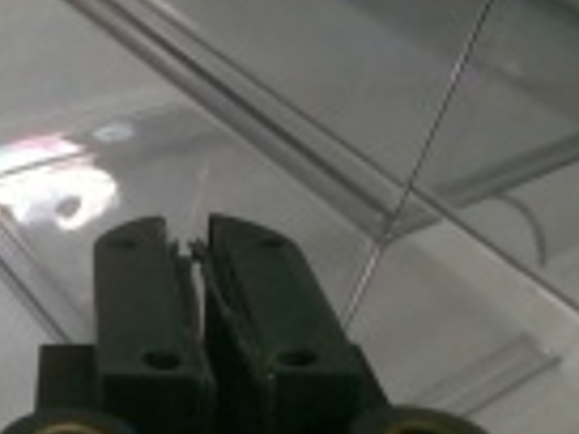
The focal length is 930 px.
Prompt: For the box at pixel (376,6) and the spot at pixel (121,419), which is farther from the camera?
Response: the box at pixel (376,6)

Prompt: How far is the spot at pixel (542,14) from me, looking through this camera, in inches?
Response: 6.0 in

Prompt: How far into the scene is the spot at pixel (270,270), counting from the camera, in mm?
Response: 98 mm

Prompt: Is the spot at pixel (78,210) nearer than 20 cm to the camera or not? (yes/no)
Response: no

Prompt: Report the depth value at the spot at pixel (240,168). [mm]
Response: 220 mm

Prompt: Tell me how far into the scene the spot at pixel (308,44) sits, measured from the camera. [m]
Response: 0.185 m

